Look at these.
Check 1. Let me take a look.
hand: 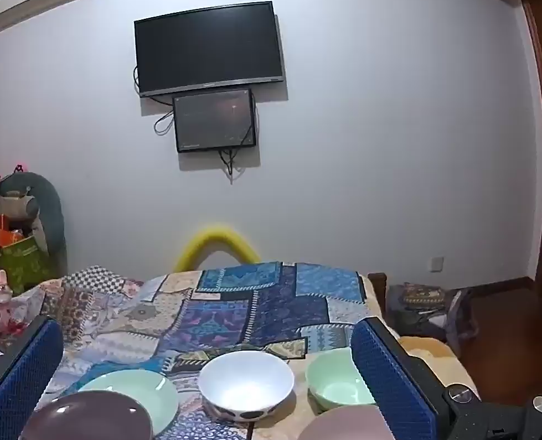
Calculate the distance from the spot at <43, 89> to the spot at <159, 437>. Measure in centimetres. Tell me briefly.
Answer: Estimated: 200 cm.
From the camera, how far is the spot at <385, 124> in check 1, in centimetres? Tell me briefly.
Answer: Looks like 169 cm.
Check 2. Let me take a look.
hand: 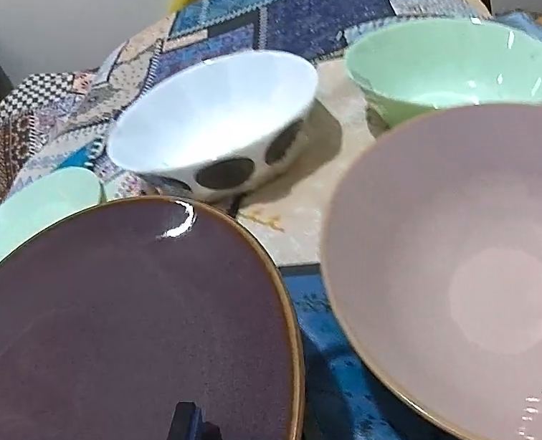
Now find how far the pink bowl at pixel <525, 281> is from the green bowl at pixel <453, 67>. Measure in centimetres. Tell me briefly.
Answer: Estimated: 19 cm.
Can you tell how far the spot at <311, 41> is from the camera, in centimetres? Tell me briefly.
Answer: Somewhere near 54 cm.
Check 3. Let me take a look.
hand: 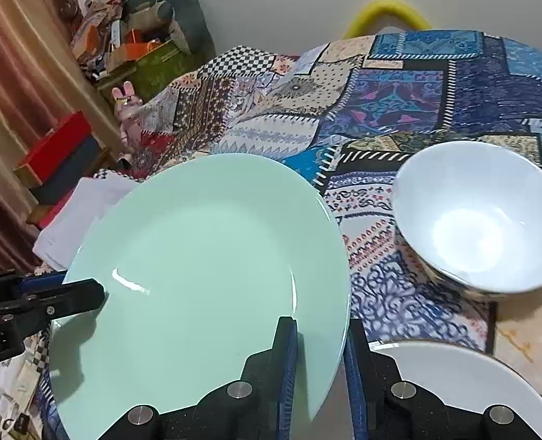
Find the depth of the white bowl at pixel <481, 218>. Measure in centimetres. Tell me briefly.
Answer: Approximately 23 cm.
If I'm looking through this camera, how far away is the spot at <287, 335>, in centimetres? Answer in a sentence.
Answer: The camera is 10 cm from the spot at <287, 335>.
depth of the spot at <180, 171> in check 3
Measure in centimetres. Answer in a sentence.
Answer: It's about 19 cm away.
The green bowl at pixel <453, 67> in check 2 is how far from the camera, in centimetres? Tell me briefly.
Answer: 30 cm, roughly.
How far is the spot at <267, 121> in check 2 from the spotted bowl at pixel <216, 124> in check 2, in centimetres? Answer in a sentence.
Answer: I get 4 cm.
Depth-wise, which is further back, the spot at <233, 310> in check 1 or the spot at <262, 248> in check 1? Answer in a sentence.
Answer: It would be the spot at <262, 248> in check 1.
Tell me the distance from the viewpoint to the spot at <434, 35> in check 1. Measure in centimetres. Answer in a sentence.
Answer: The spot at <434, 35> in check 1 sits about 160 cm away.
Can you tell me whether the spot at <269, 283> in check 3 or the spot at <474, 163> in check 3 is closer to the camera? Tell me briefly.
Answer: the spot at <269, 283> in check 3
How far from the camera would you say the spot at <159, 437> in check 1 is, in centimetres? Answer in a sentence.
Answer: It's roughly 39 cm from the lens.
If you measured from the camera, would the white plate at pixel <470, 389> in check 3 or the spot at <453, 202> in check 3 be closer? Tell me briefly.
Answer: the white plate at pixel <470, 389> in check 3
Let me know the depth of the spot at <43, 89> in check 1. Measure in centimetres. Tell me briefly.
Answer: Depth: 159 cm.
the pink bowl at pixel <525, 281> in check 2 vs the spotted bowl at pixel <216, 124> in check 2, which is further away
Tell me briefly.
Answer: The spotted bowl, I'd say.
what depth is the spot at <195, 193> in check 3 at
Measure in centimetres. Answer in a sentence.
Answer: It's 18 cm away.
